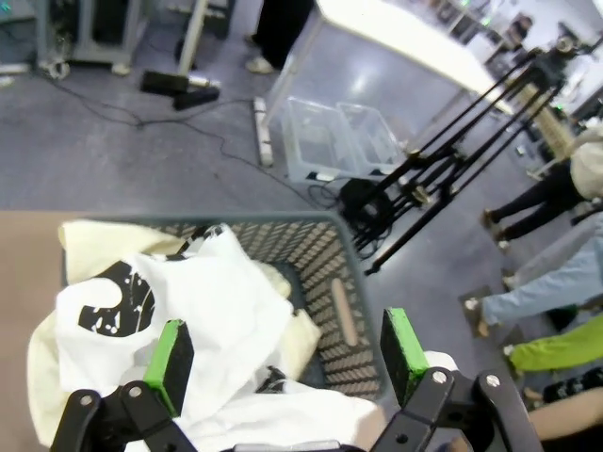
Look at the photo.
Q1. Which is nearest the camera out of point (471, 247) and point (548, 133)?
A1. point (471, 247)

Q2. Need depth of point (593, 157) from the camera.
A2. 1.58 meters

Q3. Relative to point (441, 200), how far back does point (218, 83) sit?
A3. 0.69 meters

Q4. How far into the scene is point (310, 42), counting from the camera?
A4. 1.32 meters

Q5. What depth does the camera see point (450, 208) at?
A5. 2.32 meters

